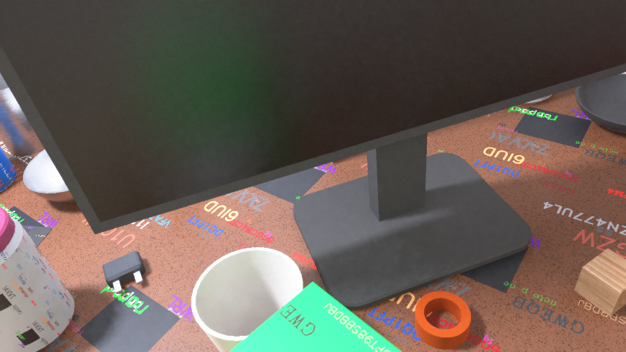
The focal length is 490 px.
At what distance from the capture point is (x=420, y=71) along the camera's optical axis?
16.60 inches

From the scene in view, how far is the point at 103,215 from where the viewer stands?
404mm

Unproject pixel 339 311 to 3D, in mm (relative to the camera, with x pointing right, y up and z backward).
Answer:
(15, -74, -268)

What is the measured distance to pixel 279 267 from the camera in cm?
40.6

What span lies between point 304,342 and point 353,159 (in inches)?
15.81

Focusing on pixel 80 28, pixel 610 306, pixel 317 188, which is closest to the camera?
pixel 80 28

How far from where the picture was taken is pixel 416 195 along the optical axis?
0.528 m

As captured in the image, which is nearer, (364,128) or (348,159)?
(364,128)

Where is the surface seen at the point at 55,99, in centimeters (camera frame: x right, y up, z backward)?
(-17.7, 5.3, -33.7)

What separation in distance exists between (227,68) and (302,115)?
78 millimetres

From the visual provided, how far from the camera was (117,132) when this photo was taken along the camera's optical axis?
0.365 meters

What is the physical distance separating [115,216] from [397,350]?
26.8 centimetres

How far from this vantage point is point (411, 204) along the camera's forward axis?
1.755ft

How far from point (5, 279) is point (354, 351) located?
325 millimetres

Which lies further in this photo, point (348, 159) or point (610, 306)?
point (348, 159)

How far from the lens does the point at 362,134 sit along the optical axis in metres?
0.442

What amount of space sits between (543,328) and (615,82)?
0.409 m

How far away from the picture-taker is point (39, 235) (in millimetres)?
597

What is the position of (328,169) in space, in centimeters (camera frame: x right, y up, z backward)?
(1.9, 0.9, -62.9)

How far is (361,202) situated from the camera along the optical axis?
22.04 inches

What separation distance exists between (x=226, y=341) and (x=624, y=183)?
469 millimetres

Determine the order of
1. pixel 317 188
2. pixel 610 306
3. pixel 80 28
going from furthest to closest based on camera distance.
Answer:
pixel 317 188, pixel 610 306, pixel 80 28

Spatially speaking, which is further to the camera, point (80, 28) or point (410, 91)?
point (410, 91)
